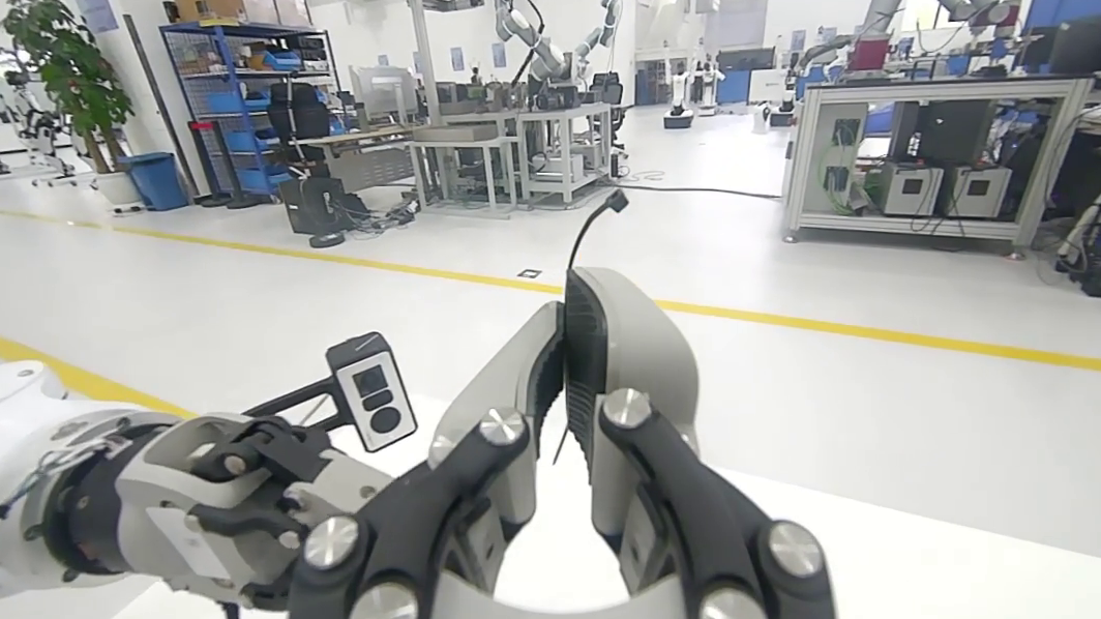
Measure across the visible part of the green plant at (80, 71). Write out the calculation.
True size ≈ 55.8 cm
Edges: (48, 93), (104, 55)
Apparent size = √((104 − 48)² + (93 − 55)²) = 68 px
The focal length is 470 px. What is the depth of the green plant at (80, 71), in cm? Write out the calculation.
Depth = focal length × true size ÷ apparent size = 470 × 55.8 ÷ 68 = 385.7 cm
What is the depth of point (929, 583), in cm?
38.7
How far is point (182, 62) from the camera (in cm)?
418.7
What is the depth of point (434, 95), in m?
4.118
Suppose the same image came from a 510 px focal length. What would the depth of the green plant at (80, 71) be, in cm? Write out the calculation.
Depth = focal length × true size ÷ apparent size = 510 × 55.8 ÷ 68 = 418.5 cm
